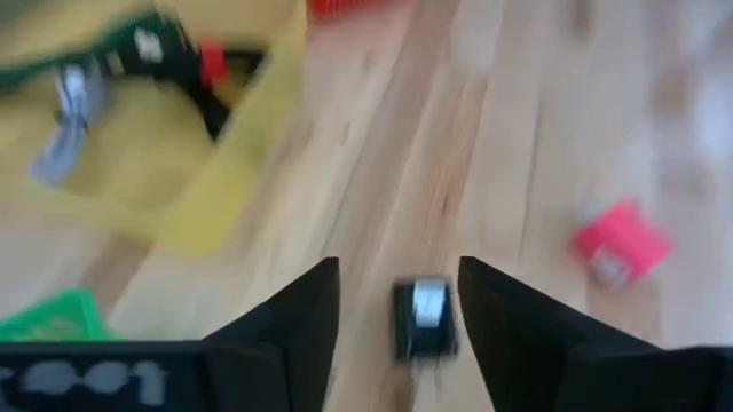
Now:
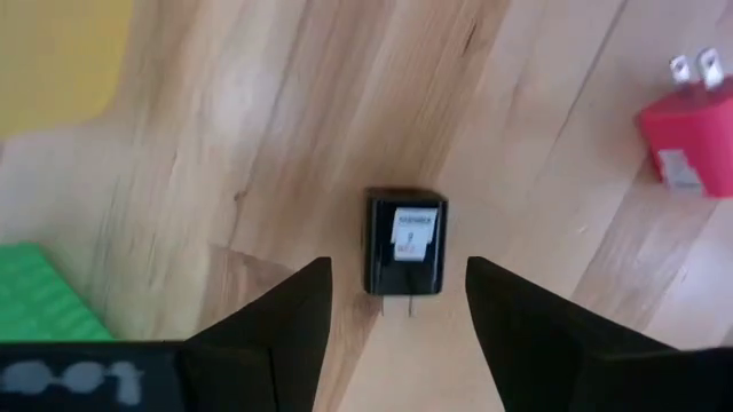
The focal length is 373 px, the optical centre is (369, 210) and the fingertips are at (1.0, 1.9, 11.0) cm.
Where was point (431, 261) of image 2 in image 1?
[445, 327]
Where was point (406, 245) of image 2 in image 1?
[424, 315]
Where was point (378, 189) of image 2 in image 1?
[401, 280]
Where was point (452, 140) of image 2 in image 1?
[447, 263]
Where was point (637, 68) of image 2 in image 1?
[555, 212]
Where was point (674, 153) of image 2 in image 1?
[599, 252]
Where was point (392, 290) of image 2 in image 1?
[418, 346]
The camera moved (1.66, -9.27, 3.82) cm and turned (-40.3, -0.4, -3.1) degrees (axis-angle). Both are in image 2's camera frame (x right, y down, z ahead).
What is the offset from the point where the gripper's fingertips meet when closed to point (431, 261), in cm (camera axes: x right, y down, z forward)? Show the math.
In image 1: (445, 327)
Lens distortion: small
Without the rotation = (445, 327) rotated by (40.3, 0.4, 3.1) degrees = (451, 57)
Disparity in y = 57 - 261 = -204 px
Pixels from centre = 57 - 210 = -153 px
Depth = (focal length * move down - pixels from centre * move ahead) / disparity = (373 * (-9.27) - (-153) * 3.82) / (-204) = (-3457.71 - (-584.46)) / (-204) = -2873.25 / (-204) = 14.1 cm
Right of the camera = (x - centre x) * depth / focal length = (431 - 369) * 14.1 / 373 = 2.3 cm
Down from the camera = (y - centre y) * depth / focal length = (261 - 210) * 14.1 / 373 = 1.9 cm
From the fingertips = (right, down, depth) - fingertips = (2.3, 1.9, 14.1) - (1.0, 1.9, 11.0) = (1.3, 0.0, 3.1) cm
Would the fingertips close on that exact spot? no
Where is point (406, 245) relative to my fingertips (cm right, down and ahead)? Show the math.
In image 1: (424, 315)
Lens distortion: small
Without the rotation = (424, 315) rotated by (40.3, 0.4, 3.1) degrees = (431, 43)
Disparity in y = 43 - 245 = -202 px
Pixels from centre = 43 - 210 = -167 px
Depth = (focal length * move down - pixels from centre * move ahead) / disparity = (373 * (-9.27) - (-167) * 3.82) / (-202) = (-3457.71 - (-637.94)) / (-202) = -2819.77 / (-202) = 14.0 cm
Right of the camera = (x - centre x) * depth / focal length = (406 - 369) * 14.0 / 373 = 1.4 cm
Down from the camera = (y - centre y) * depth / focal length = (245 - 210) * 14.0 / 373 = 1.3 cm
From the fingertips = (right, down, depth) - fingertips = (1.4, 1.3, 14.0) - (1.0, 1.9, 11.0) = (0.4, -0.6, 3.0) cm
Would the fingertips close on that exact spot? no
